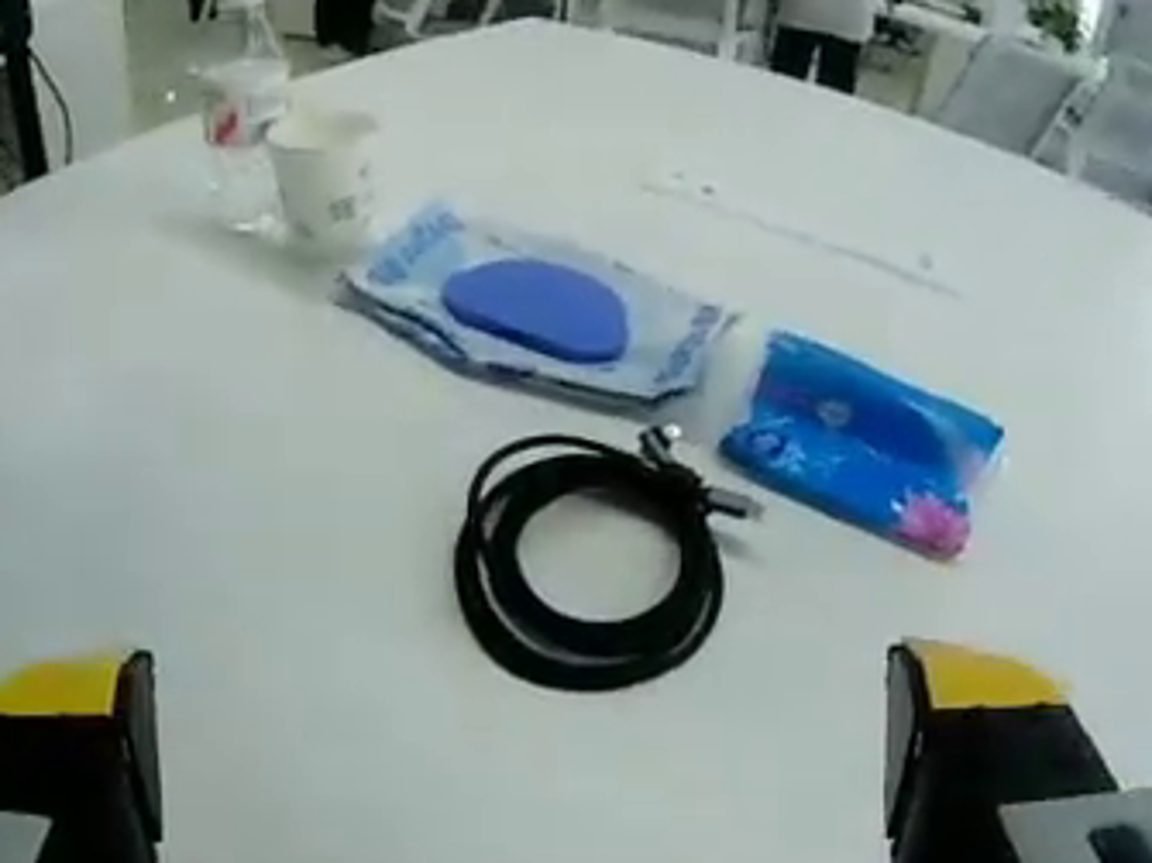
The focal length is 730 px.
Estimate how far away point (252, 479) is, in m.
0.305
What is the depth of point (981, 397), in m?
0.396
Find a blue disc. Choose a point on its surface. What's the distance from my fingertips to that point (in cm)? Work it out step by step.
Where the fingertips would meet: at (580, 643), depth ≈ 12.8 cm
Blue disc: at (534, 307), depth ≈ 41.2 cm
Forward = object depth - fingertip depth = 41.2 - 12.8 = 28.4 cm
Right of the fingertips ≈ -0.3 cm
Down from the fingertips ≈ -7.8 cm
Straight-line distance = √(forward² + right² + down²) = √(28.4² + (-0.3)² + (-7.8)²) = 29.5 cm
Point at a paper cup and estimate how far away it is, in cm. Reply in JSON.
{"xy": [324, 177], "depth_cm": 42.1}
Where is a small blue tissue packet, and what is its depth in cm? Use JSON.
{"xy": [871, 434], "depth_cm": 32.8}
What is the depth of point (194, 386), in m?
0.352
